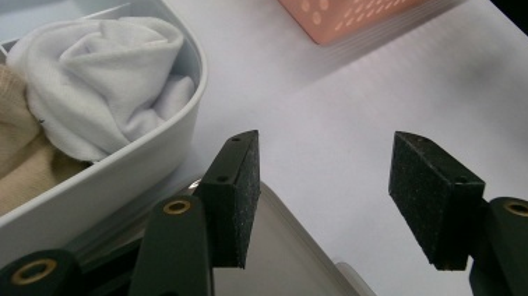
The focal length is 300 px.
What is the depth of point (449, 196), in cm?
7.4
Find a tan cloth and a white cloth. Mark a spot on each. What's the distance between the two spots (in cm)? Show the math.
Tan cloth: pixel (35, 166), depth ≈ 12.4 cm
White cloth: pixel (92, 64), depth ≈ 11.2 cm
Difference across the image ≈ 5.0 cm
Depth difference = 12.4 - 11.2 = 1.2 cm
Straight-line distance = √(difference across the image² + depth difference²) = √(5.0² + 1.2²) = 5.1 cm
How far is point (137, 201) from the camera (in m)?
0.170
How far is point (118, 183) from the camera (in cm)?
12.3
